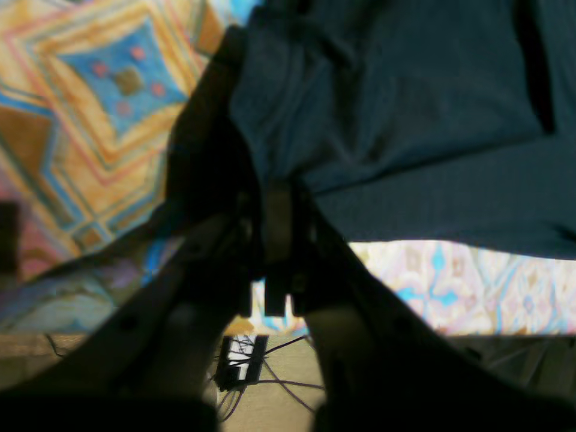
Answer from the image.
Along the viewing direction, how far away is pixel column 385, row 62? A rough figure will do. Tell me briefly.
Pixel column 385, row 62 appears at a camera distance of 6 inches.

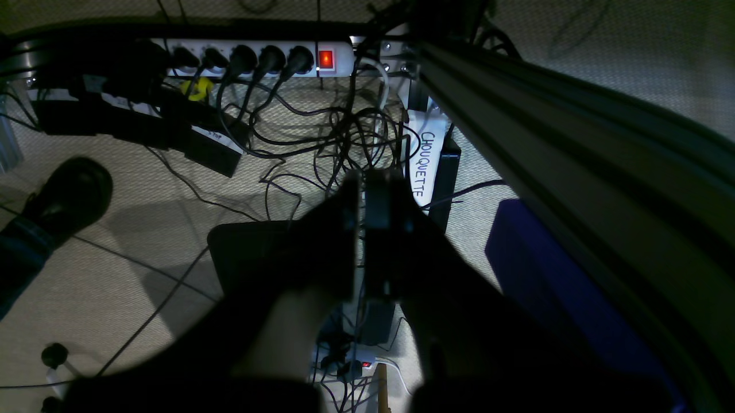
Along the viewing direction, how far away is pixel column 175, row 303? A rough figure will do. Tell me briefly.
Pixel column 175, row 303 appears at a camera distance of 31 inches.

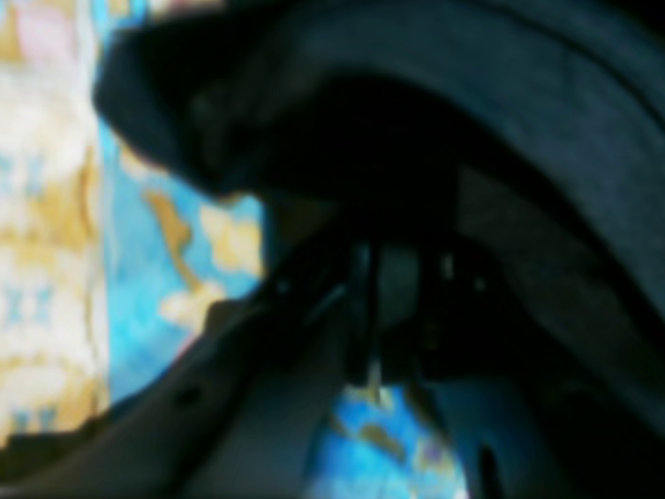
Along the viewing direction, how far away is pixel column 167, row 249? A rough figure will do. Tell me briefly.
Pixel column 167, row 249 appears at a camera distance of 5 inches.

